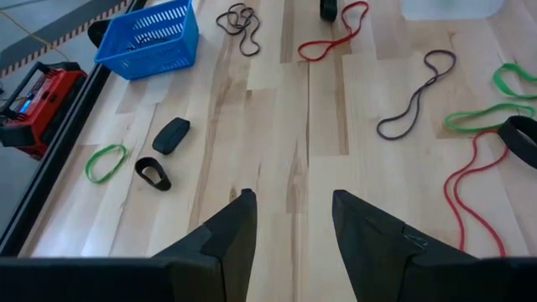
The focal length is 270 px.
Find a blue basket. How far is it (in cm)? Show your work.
Pixel: (148, 47)
Opposite edges: (97, 52), (198, 29)
Size in pixels = sqrt((198 - 97)^2 + (52 - 29)^2) = 104 px
True size ≈ 16.0 cm
Depth = focal length * true size / size in pixels = 270 * 16.0 / 104 = 41.5 cm
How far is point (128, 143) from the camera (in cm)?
38.5
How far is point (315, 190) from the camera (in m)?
0.282
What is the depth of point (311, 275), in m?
0.243
